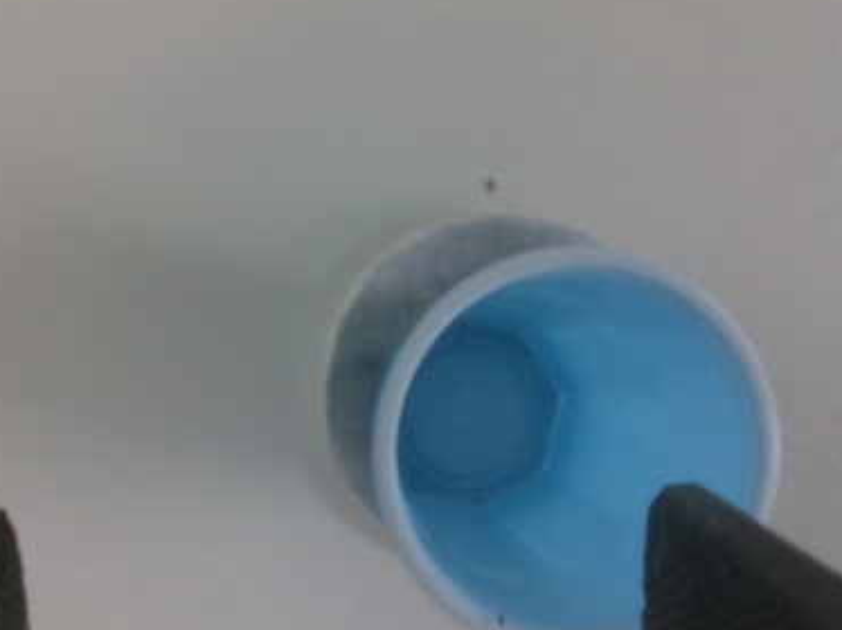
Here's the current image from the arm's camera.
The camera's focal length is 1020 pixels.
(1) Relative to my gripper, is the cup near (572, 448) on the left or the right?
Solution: Right.
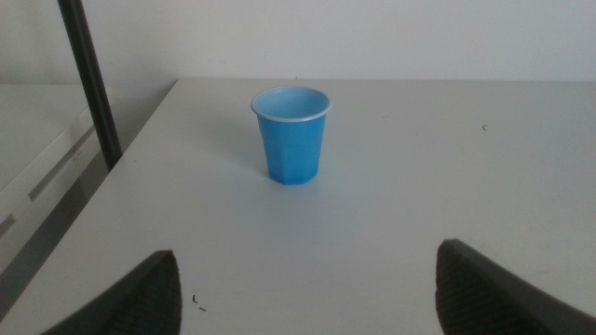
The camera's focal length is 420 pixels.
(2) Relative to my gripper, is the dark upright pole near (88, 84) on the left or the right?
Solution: Left.
